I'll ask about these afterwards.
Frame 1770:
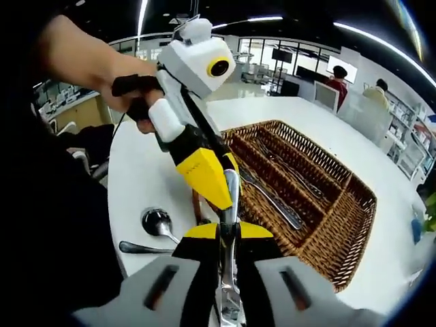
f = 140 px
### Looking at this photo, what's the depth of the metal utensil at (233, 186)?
4.9 inches

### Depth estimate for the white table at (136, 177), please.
9.9 inches

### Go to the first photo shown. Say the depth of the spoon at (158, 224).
7.0 inches

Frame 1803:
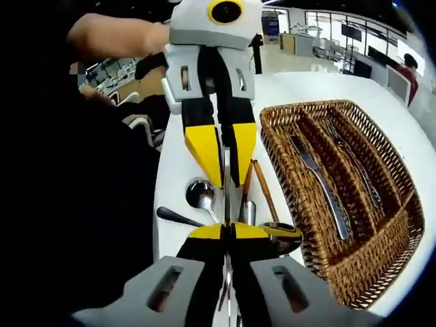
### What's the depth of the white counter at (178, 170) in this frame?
9.9 inches

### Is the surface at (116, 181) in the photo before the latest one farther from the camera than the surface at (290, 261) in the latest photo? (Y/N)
Y

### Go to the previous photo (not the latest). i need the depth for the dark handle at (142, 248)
5.8 inches

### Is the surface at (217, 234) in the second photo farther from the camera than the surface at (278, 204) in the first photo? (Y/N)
N

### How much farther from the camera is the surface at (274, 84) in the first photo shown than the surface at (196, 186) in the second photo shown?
162.7 inches

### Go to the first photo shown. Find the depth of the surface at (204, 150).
4.4 inches

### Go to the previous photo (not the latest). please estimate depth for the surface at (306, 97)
136.2 inches

